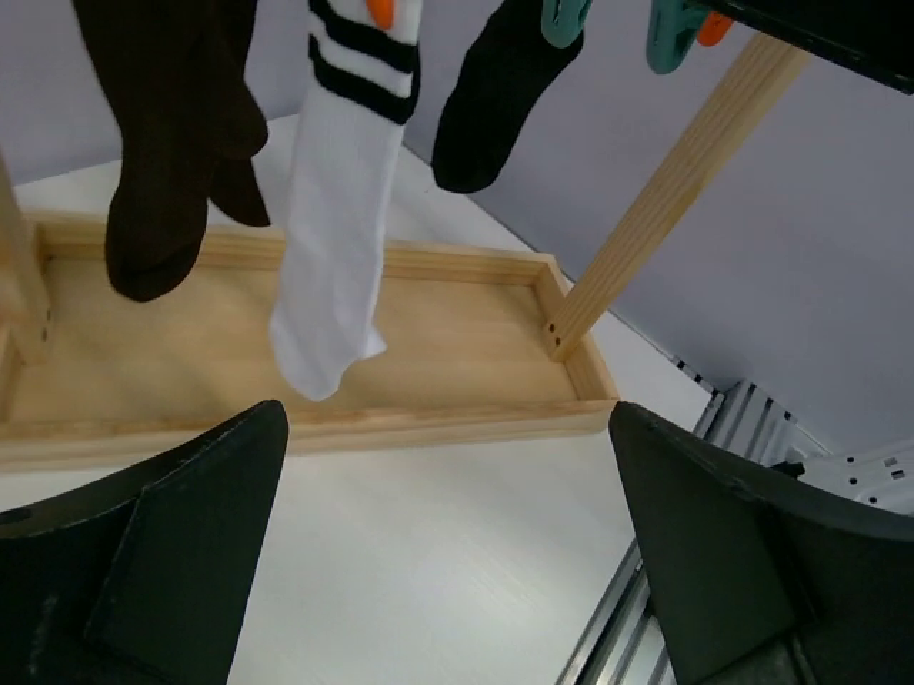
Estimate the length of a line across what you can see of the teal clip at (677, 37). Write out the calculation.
Real size ≈ 1.8 cm
Opposite edges: (649, 34), (694, 39)
Apparent size = √((694 - 649)² + (39 - 34)²) = 45 px
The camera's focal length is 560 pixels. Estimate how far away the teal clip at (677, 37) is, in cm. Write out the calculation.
Depth = focal length · real size / apparent size = 560 · 1.8 / 45 = 22.4 cm
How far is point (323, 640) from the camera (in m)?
0.411
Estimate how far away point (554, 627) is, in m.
0.479
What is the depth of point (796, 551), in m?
0.071
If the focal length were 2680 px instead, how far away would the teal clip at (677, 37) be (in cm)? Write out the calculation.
Depth = focal length · real size / apparent size = 2680 · 1.8 / 45 = 107.2 cm
